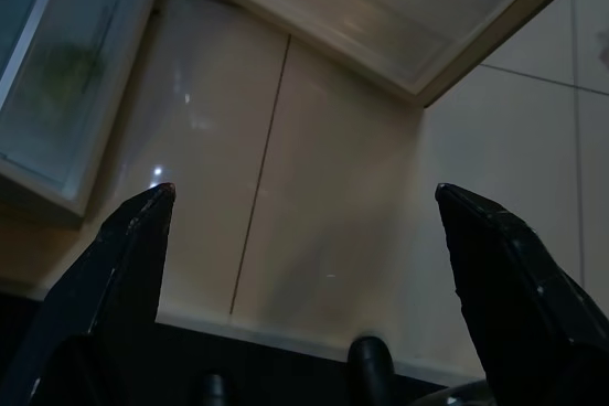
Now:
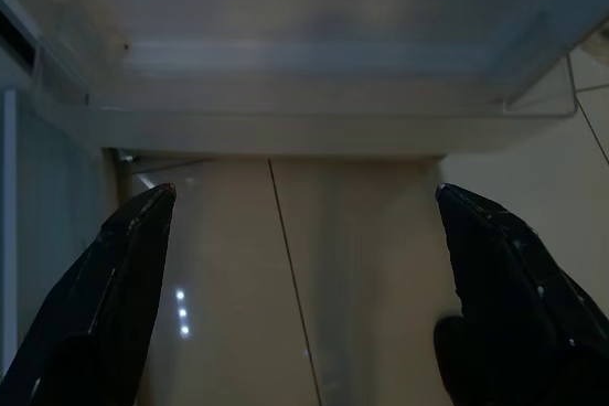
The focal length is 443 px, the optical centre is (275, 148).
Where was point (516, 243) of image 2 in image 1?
on the gripper
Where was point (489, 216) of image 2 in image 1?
on the gripper
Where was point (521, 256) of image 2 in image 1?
on the gripper
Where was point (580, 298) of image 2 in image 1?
on the gripper
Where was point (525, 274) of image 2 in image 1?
on the gripper
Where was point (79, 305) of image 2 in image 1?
on the gripper
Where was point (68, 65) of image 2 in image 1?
out of view
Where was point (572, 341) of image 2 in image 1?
on the gripper
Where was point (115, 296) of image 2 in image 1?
on the gripper
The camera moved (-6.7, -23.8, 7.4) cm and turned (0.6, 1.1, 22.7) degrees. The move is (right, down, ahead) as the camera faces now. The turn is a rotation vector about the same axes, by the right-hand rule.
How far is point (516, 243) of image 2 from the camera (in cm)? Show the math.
In image 1: it moves with the camera, so can't triangulate
Depth ≈ 8.0 cm
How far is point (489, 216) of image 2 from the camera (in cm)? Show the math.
In image 1: it moves with the camera, so can't triangulate
Depth ≈ 8.8 cm
